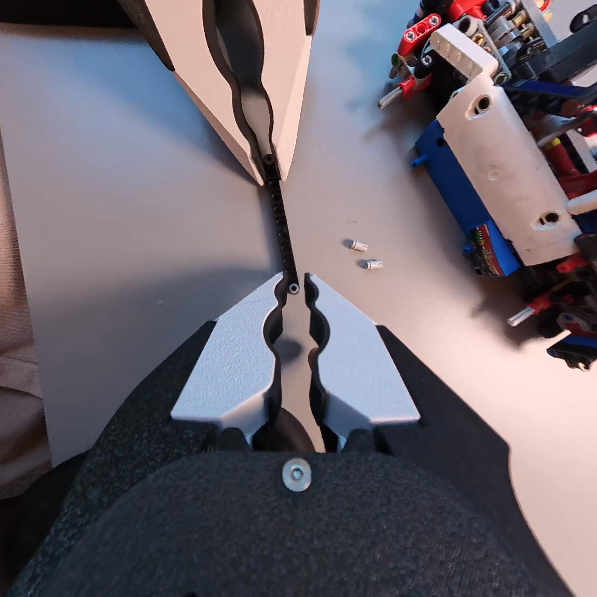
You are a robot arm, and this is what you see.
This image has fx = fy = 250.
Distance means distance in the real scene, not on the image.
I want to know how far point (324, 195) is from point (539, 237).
4.6 inches

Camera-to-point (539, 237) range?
5.0 inches

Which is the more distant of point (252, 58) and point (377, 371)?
Point (252, 58)

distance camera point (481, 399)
6.5 inches

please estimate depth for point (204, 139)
6.3 inches

